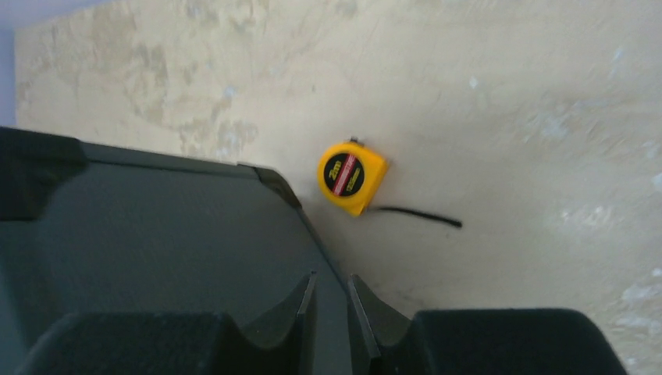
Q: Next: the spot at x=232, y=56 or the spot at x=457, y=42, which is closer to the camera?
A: I'd say the spot at x=457, y=42.
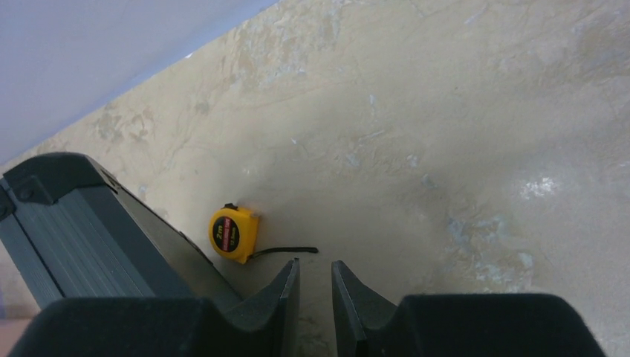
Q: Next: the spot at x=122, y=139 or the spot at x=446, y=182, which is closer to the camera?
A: I'd say the spot at x=446, y=182.
